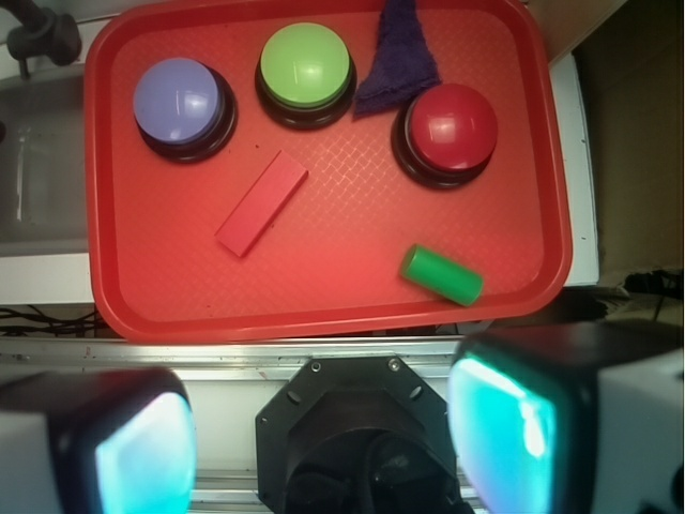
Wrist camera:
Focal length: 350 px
How far is the red button seen at (450, 127) from where the picture was taken (cm)? Answer in a sentence.
The red button seen at (450, 127) has a depth from the camera of 26.3cm.

Tell me the distance from the viewpoint to the red block seen at (262, 202). Measure in cm. Answer in a sentence.
The red block seen at (262, 202) appears at a camera distance of 28.6cm.

Camera distance of the spot at pixel (278, 85) (cm)? Answer in a sentence.
The estimated depth of the spot at pixel (278, 85) from the camera is 27.0cm.

How far does the camera sit from the spot at pixel (481, 250) (cm)? Answer in a sentence.
The spot at pixel (481, 250) is at a depth of 29.8cm.

Is the spot at pixel (186, 343) in excess of 10cm from the lens? Write 1 for yes and 0 for no.
1

How far off is the spot at pixel (316, 198) from whoever took this picture (cm)? Answer in a sentence.
The depth at the spot at pixel (316, 198) is 29.9cm.

Give the depth of the spot at pixel (26, 166) relative to the camera. Measure in cm. Answer in a sentence.
The spot at pixel (26, 166) has a depth from the camera of 30.0cm.

